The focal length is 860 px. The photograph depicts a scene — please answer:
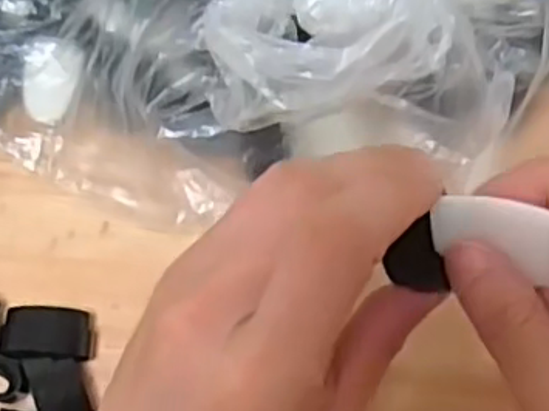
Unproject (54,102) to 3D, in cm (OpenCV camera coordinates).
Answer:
(-8.3, -3.9, 32.7)

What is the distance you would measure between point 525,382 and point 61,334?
18.4cm

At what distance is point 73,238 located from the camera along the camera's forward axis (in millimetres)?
350

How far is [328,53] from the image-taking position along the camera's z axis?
0.239 metres

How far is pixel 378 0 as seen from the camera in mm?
236

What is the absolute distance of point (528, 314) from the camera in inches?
8.77

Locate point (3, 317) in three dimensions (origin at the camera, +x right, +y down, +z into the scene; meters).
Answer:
(-0.103, 0.043, 0.324)

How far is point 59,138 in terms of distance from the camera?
328 millimetres

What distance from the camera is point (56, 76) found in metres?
0.324

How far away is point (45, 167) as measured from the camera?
0.329 meters

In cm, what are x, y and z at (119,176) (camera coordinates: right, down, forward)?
(-5.9, -1.1, 33.0)

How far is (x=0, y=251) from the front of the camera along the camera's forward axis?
34.7 cm

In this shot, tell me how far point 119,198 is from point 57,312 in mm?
52

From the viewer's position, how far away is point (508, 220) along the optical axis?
230 millimetres
